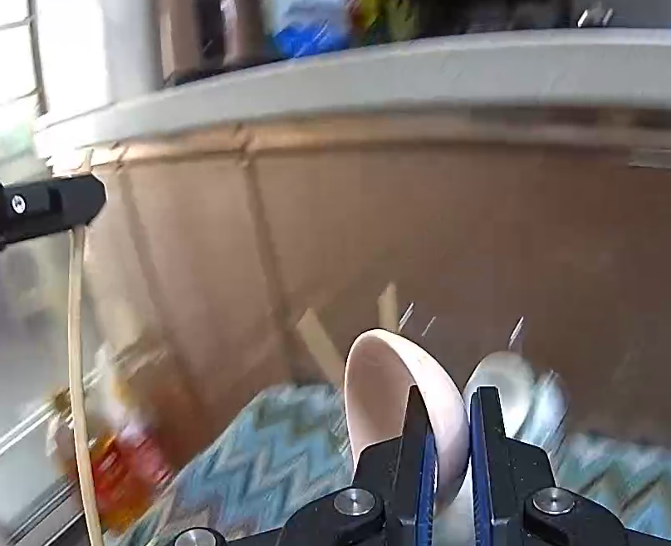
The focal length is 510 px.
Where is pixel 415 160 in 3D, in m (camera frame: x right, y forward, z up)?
(0.060, 0.383, 0.086)

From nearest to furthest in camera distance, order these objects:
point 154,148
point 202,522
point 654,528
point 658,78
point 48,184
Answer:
1. point 48,184
2. point 658,78
3. point 654,528
4. point 202,522
5. point 154,148

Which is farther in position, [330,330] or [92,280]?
[92,280]

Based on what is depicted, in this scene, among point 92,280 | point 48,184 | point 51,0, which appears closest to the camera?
point 48,184

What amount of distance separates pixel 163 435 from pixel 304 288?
2.092 ft

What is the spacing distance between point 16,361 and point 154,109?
0.800 metres

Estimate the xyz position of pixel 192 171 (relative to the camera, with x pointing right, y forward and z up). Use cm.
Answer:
(-16.3, 55.0, 11.0)

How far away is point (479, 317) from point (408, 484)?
34.3 centimetres

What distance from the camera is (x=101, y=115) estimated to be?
61.6 cm

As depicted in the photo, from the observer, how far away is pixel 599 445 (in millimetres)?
382

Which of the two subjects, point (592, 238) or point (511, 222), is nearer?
point (592, 238)

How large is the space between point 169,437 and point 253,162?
0.681 m

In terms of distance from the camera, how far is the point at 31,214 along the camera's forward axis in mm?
163

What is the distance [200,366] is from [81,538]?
2.205 feet

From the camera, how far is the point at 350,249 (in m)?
0.462

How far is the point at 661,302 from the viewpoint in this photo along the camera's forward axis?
31.2 cm

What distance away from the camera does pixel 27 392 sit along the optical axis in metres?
1.022

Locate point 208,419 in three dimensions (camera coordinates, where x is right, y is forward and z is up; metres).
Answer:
(-0.213, 0.796, -0.233)

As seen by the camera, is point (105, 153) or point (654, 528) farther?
point (105, 153)

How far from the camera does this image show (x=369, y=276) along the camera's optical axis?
18.18 inches

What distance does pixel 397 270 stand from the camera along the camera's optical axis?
0.440m

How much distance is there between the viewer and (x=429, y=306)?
436 millimetres

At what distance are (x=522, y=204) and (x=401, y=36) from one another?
0.609 m
